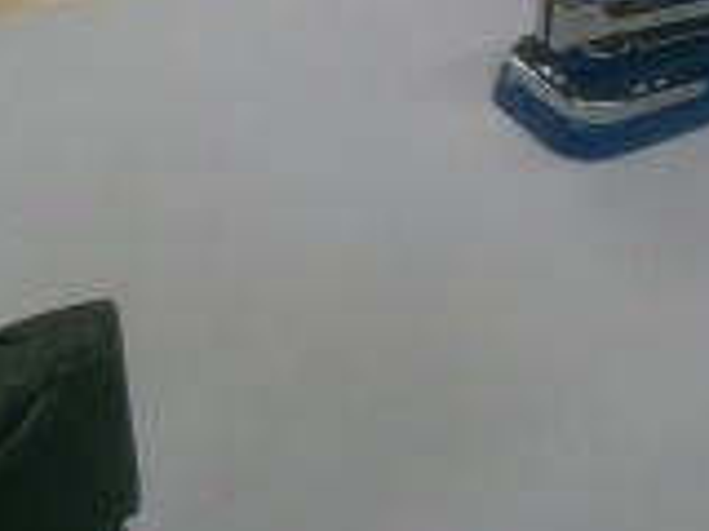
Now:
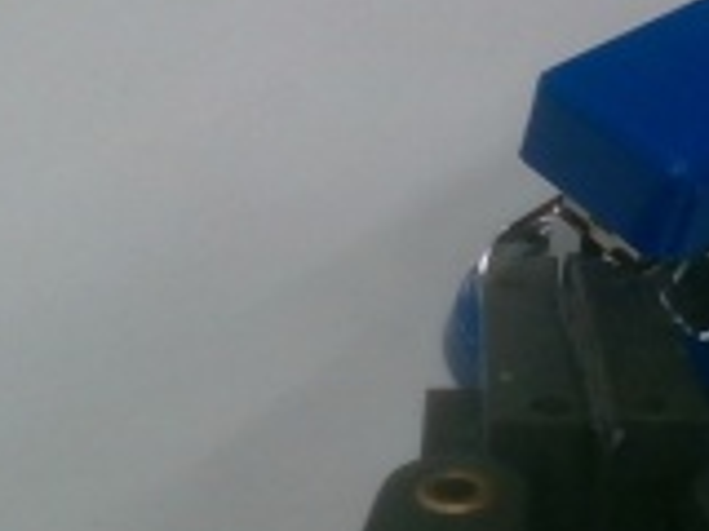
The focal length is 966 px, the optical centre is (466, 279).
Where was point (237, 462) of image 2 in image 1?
[389, 115]
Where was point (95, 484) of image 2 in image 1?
[325, 117]
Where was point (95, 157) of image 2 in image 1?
[332, 18]
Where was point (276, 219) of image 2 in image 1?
[419, 45]
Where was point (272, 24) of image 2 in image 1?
out of view
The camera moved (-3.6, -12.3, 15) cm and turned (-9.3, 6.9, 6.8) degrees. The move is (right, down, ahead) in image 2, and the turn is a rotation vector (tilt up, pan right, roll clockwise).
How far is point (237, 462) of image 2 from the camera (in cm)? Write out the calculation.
In image 1: (389, 115)
Lens distortion: small
With the camera's turn undone = (389, 115) rotated by (9.3, -6.9, -6.8) degrees = (235, -39)
Disparity in y = -39 − 462 = -501 px
Pixels from centre = -39 − 279 = -318 px
Depth = (focal length × move down − pixels from centre × move ahead) ÷ disparity = (966 × (-12.3) − (-318) × 15) ÷ (-501) = (-11881.8 − (-4770)) ÷ (-501) = -7111.8 ÷ (-501) = 14.2 cm
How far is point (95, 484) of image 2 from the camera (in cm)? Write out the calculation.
In image 1: (325, 117)
Lens distortion: small
With the camera's turn undone = (325, 117) rotated by (9.3, -6.9, -6.8) degrees = (166, -30)
Disparity in y = -30 − 484 = -514 px
Pixels from centre = -30 − 279 = -309 px
Depth = (focal length × move down − pixels from centre × move ahead) ÷ disparity = (966 × (-12.3) − (-309) × 15) ÷ (-514) = (-11881.8 − (-4635)) ÷ (-514) = -7246.8 ÷ (-514) = 14.1 cm
